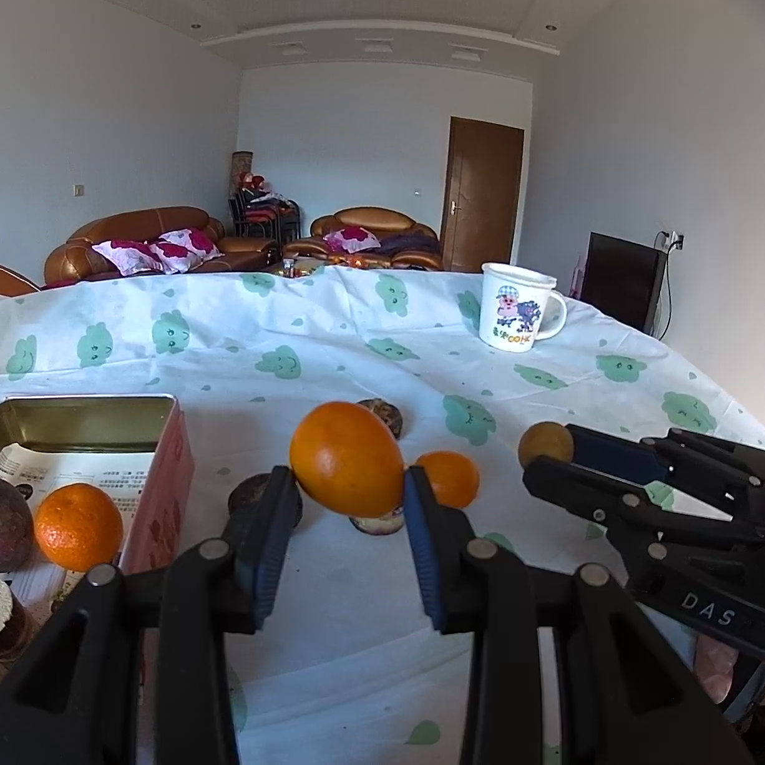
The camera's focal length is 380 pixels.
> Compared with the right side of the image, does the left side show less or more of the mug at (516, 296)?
Less
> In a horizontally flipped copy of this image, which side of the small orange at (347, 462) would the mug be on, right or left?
Left
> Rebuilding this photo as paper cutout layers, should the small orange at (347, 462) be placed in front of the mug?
Yes
